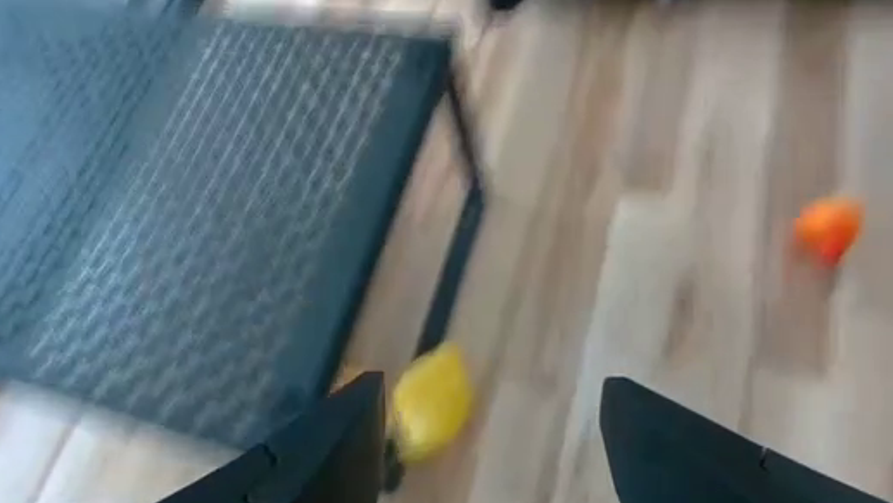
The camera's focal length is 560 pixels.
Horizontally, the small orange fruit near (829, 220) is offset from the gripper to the right.
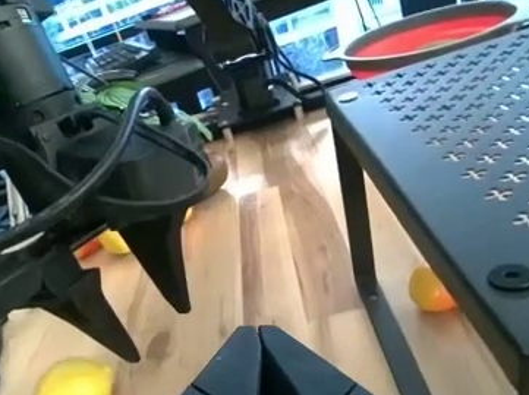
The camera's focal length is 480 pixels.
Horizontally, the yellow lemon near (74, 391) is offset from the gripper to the left.
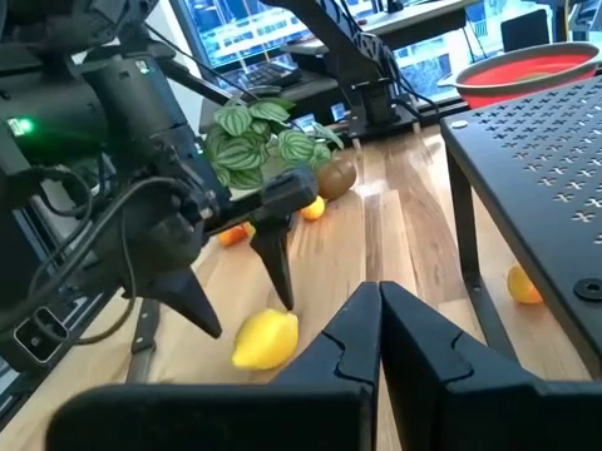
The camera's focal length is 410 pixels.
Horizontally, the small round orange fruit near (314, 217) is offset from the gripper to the left.
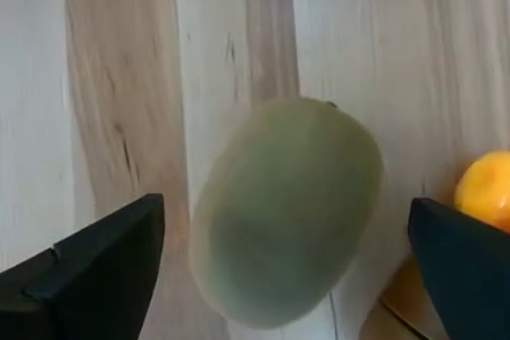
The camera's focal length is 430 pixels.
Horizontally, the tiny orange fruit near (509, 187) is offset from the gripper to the right.
